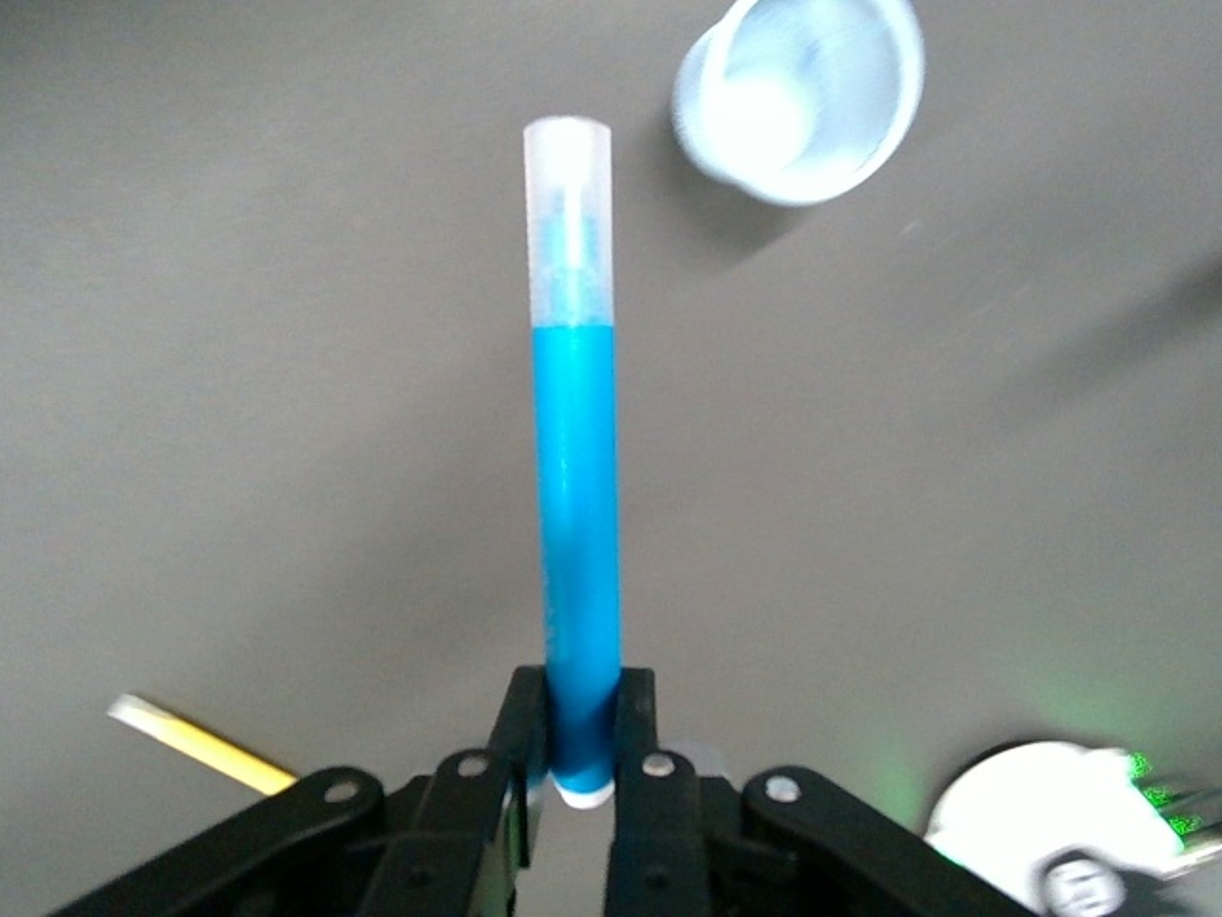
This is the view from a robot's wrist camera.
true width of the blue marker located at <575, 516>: 15 mm
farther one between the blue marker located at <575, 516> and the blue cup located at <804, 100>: The blue cup
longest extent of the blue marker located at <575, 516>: 130 mm
